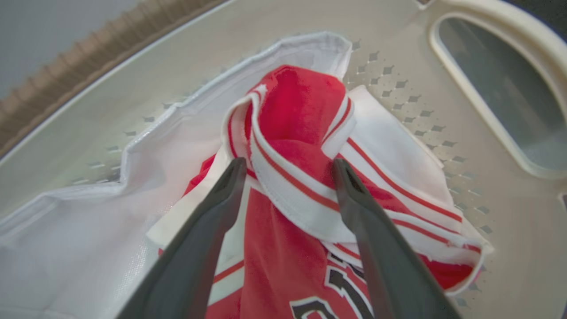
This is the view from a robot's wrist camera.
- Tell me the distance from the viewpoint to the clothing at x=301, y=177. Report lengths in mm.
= 100
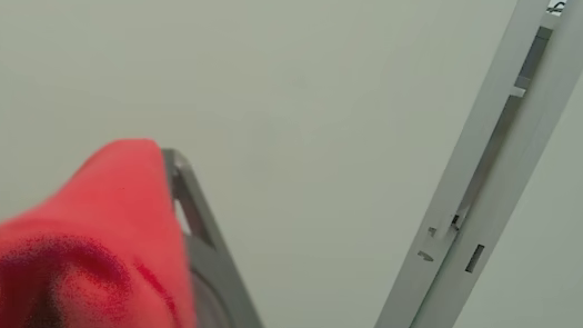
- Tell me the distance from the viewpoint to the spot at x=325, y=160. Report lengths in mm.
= 654
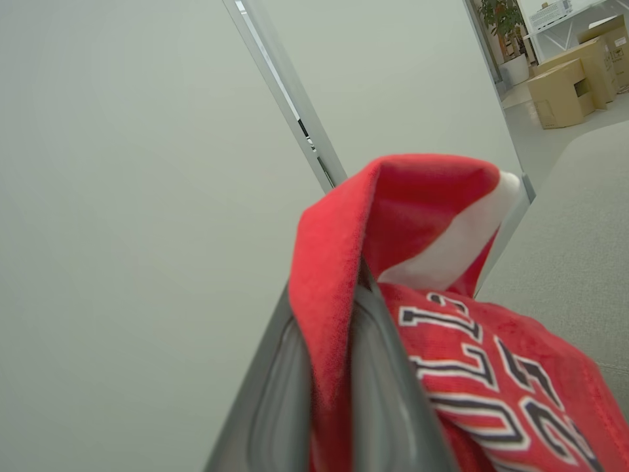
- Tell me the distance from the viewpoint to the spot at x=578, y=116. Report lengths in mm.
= 2200
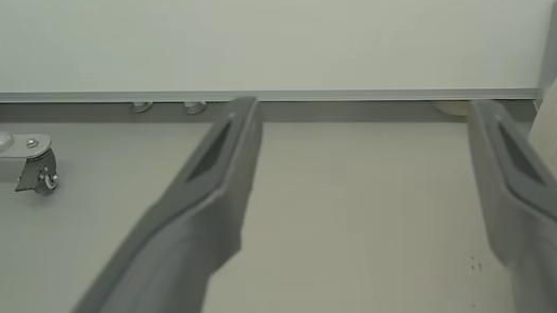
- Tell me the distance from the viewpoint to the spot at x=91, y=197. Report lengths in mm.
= 797
